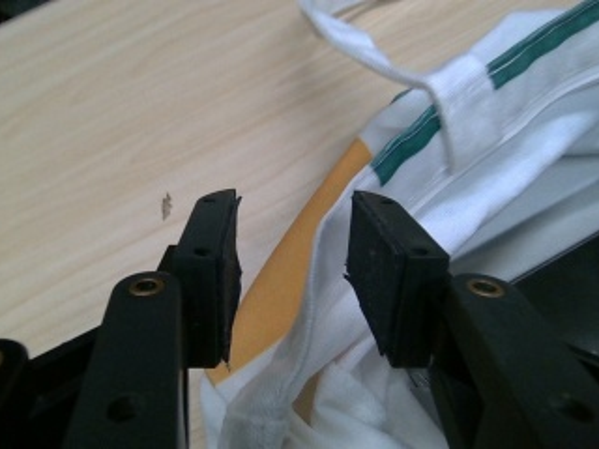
(1) In the actual world, point (307, 414) is how far from point (281, 204) (mm)? Roughly is fine.
Solution: 109
(2) Estimate the camera's range to point (307, 414). I need it in mm. Roughly is fine.
Solution: 134
(3) Please tell me the depth of point (405, 427) as seen from the camera. I need it in mm. Roughly is fine.
Solution: 168
(4) What depth does the camera see point (547, 113) at (mm)? Roughly is fine.
Solution: 153
(5) Give me the range from the camera to point (281, 204). I need it in mm. Roughly is fine.
Solution: 215
